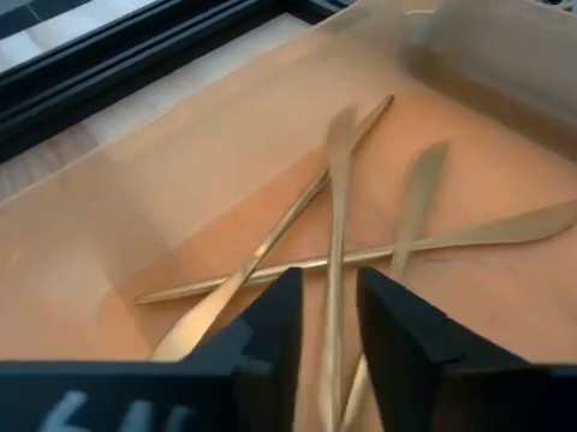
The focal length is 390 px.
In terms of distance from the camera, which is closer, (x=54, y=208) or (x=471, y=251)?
(x=54, y=208)

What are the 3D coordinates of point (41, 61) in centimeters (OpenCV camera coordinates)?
(-18.9, -11.8, 30.1)

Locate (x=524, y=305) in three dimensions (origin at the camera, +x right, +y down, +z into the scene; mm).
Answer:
(106, 40, 172)

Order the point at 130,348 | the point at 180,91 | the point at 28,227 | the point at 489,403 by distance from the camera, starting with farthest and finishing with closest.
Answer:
1. the point at 180,91
2. the point at 130,348
3. the point at 28,227
4. the point at 489,403

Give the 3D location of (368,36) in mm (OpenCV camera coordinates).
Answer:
(47, -105, 228)

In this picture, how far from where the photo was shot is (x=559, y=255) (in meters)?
0.184

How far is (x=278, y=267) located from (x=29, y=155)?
19.6 centimetres

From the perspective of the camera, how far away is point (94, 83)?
0.893ft

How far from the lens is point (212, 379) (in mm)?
35

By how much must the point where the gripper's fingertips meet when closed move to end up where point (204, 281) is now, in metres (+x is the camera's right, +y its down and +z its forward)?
(-0.052, 0.012, 0.080)

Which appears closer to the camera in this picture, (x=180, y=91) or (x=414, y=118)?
(x=414, y=118)

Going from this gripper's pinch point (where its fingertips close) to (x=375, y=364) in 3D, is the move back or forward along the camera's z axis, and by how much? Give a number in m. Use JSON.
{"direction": "back", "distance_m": 0.021}

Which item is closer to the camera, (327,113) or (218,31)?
(327,113)

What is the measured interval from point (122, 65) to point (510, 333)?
0.292 metres

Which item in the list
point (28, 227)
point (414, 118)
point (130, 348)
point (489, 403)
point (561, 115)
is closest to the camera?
point (489, 403)

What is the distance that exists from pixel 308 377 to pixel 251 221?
85mm

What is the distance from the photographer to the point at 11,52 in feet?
1.169

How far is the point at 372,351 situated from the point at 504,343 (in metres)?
0.105

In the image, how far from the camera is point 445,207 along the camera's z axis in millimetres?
201

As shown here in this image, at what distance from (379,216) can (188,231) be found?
0.331ft

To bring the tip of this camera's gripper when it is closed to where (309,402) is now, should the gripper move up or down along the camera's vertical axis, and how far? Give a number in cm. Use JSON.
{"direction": "down", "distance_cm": 5.5}

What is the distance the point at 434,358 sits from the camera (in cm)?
6.0

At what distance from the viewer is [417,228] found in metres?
0.195

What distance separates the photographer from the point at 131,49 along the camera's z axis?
29.7 cm

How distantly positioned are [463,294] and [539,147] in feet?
0.340

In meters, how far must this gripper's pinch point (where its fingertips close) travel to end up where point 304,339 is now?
0.071

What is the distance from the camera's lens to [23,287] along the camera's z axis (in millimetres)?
150
